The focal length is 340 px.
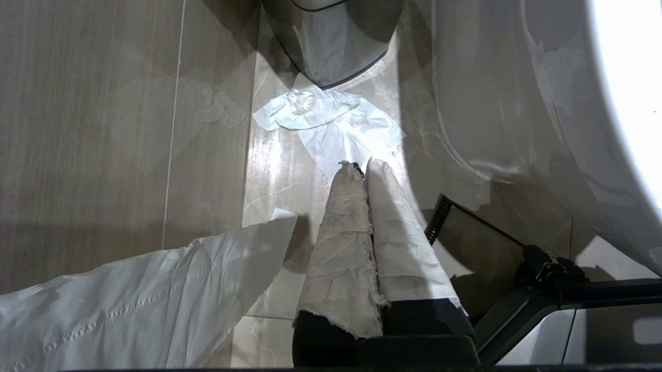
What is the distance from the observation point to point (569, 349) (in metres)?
0.365

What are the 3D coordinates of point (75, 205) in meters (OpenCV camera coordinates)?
(-0.179, 0.013, 0.236)

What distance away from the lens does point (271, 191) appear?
0.620 metres

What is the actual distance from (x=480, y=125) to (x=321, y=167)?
0.273 m

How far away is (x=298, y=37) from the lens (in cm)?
44.0

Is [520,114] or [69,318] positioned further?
[520,114]

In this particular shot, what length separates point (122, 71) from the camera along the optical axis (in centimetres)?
26.8

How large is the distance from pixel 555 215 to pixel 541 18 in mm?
470

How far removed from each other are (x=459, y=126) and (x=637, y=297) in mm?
328

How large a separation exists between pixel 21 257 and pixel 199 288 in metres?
0.105

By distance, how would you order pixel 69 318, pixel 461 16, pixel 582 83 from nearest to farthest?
pixel 69 318, pixel 582 83, pixel 461 16

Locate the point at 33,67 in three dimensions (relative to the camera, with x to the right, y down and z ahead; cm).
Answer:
(-17.0, -6.9, 19.3)

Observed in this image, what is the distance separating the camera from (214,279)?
231 mm

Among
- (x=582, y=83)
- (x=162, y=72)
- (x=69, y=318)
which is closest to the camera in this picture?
(x=69, y=318)

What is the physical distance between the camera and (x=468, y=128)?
55.1cm

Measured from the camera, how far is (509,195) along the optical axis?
0.612 metres

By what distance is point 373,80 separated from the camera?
24.55 inches

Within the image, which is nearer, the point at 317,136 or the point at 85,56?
the point at 85,56

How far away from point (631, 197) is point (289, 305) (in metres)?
0.533

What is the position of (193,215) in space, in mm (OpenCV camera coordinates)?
(-170, 34, 418)

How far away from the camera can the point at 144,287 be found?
14.9cm

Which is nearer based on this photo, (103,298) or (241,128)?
(103,298)
